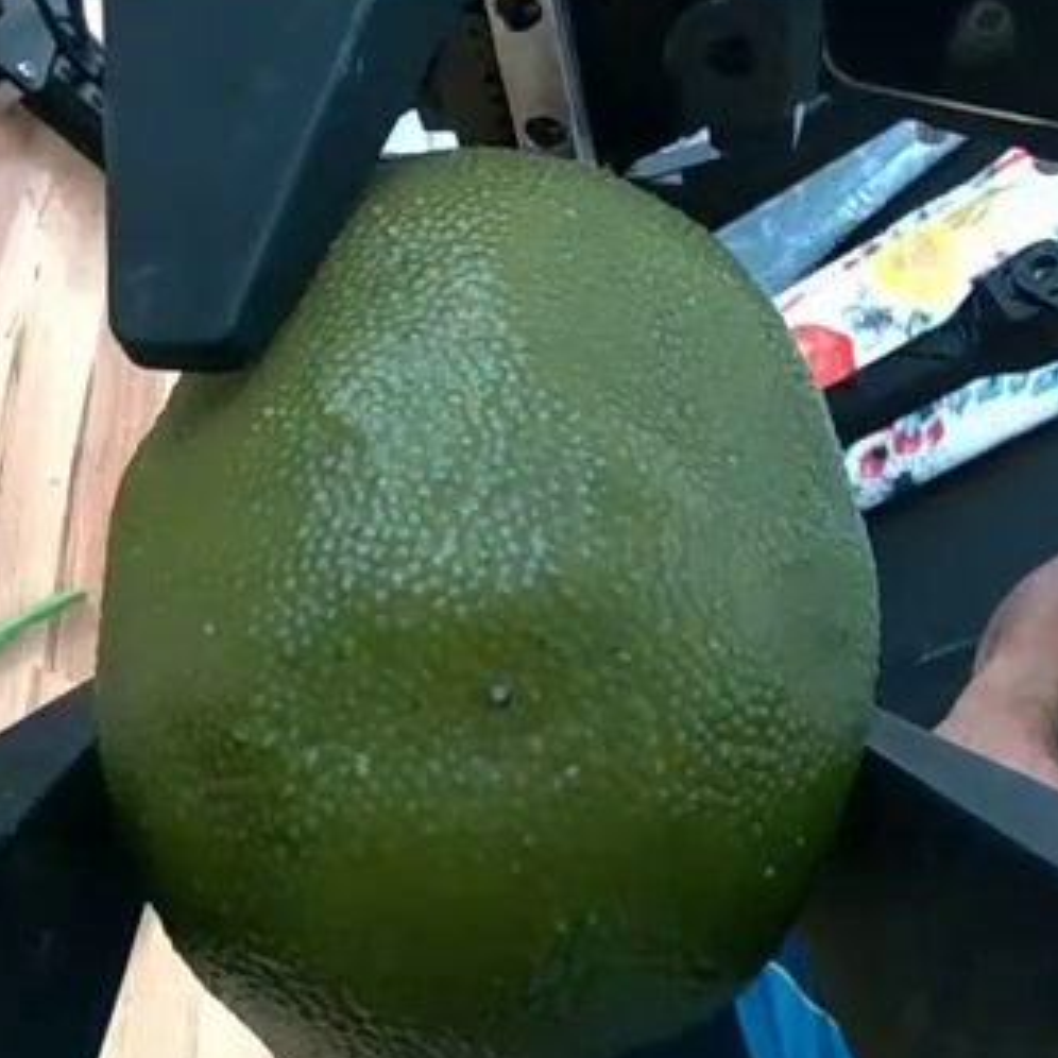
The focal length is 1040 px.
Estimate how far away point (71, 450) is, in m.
0.448
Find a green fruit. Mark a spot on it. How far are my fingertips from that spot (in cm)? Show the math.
Where the fingertips would meet: at (478, 717), depth: about 11.0 cm
Green fruit: at (492, 613), depth: about 7.1 cm
Forward = object depth - fingertip depth = 7.1 - 11.0 = -3.9 cm
Right of the fingertips: about -0.3 cm
Down from the fingertips: about -1.4 cm
Distance = sqrt(forward^2 + right^2 + down^2) = sqrt((-3.9)^2 + (-0.3)^2 + (-1.4)^2) = 4.2 cm
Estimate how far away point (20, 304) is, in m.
0.462
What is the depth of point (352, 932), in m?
0.074
